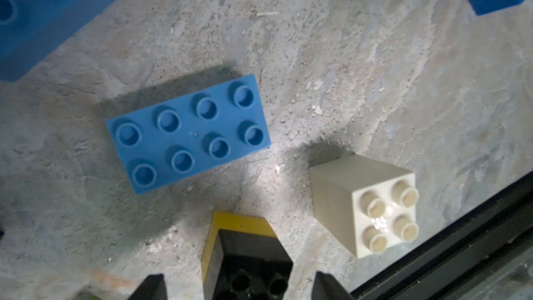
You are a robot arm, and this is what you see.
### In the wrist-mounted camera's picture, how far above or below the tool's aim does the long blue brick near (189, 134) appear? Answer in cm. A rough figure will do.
Up 5 centimetres.

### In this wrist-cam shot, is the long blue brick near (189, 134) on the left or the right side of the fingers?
Left.

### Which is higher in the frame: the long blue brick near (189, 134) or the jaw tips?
The long blue brick near (189, 134).

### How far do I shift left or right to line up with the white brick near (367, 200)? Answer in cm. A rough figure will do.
Right 6 centimetres.

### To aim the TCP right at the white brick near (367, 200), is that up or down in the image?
Up.

